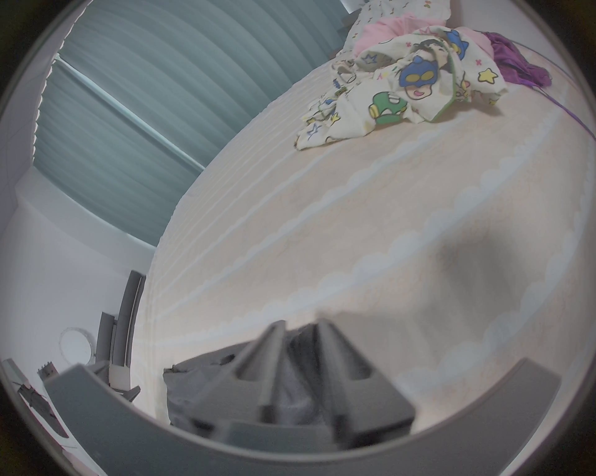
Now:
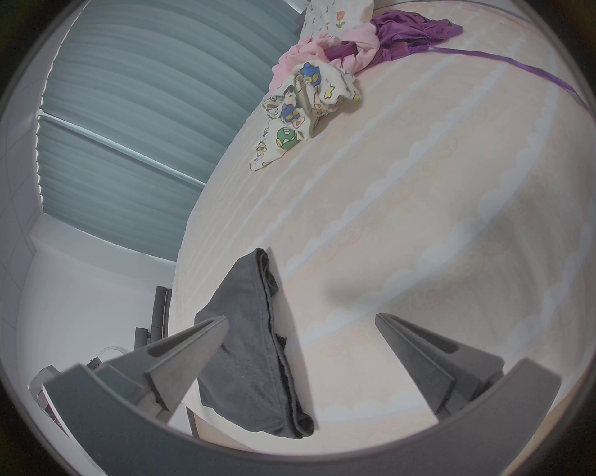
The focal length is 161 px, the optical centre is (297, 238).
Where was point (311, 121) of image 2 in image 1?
[448, 98]
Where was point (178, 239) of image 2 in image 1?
[163, 223]
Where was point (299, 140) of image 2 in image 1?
[405, 120]
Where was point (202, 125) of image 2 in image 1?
[215, 102]
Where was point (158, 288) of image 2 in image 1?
[132, 273]
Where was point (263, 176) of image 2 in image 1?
[324, 157]
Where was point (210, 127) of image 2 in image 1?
[223, 106]
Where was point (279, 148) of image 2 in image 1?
[371, 120]
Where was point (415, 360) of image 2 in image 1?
on the gripper
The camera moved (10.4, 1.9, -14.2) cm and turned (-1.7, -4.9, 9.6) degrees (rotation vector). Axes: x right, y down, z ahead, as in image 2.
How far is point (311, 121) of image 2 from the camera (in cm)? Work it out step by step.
In image 1: (448, 98)
Lens distortion: too large to triangulate
Depth ≈ 20.6 cm
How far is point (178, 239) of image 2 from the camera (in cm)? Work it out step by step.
In image 1: (163, 223)
Lens distortion: too large to triangulate
Depth ≈ 192.6 cm
